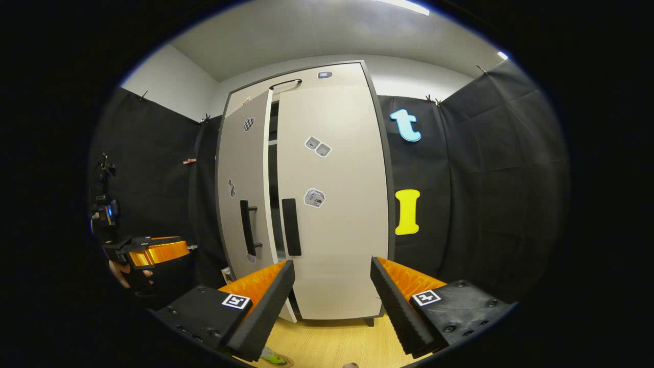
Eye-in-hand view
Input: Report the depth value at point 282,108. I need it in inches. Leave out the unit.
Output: 17.4
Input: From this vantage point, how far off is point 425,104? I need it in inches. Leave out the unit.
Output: 39.1
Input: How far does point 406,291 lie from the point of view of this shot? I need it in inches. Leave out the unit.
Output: 3.0
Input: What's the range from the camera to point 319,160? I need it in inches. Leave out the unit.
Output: 16.6
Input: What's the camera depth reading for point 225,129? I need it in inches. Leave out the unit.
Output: 18.3
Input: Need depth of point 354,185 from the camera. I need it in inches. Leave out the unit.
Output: 16.0
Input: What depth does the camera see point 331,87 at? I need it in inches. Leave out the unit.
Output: 16.5
